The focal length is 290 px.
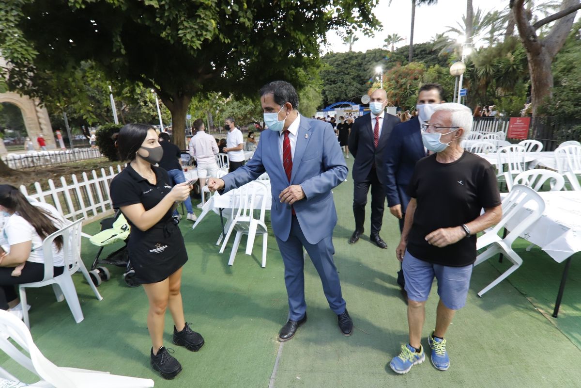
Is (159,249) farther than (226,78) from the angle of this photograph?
No

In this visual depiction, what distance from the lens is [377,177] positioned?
3.99m

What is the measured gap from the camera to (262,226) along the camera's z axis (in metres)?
3.99

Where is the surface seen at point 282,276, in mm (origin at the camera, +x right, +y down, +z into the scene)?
(-97, 999, 3539)

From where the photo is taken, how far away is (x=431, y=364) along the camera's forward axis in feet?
7.12

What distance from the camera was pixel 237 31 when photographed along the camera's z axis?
6520 millimetres

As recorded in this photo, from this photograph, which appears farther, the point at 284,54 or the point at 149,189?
the point at 284,54

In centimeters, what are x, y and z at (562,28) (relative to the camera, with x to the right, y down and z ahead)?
(918, -558, 987)

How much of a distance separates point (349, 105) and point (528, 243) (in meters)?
38.3

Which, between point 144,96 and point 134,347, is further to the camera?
point 144,96

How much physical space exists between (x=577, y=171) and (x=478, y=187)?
16.0ft

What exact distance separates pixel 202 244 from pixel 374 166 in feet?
9.34

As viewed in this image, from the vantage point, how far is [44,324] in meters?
2.90

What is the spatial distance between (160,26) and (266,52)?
2659mm

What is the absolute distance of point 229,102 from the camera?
1489 centimetres

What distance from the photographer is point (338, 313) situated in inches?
100

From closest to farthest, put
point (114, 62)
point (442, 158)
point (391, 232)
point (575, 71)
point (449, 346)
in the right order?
point (442, 158) < point (449, 346) < point (391, 232) < point (114, 62) < point (575, 71)

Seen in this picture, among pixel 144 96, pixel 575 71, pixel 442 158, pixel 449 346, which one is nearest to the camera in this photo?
pixel 442 158

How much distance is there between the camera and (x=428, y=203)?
1.85 metres

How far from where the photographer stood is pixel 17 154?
21422mm

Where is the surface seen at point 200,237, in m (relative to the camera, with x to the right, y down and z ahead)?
(-1.50, 0.72, 4.89)

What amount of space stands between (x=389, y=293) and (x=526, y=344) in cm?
115

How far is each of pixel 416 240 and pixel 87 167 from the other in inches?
594
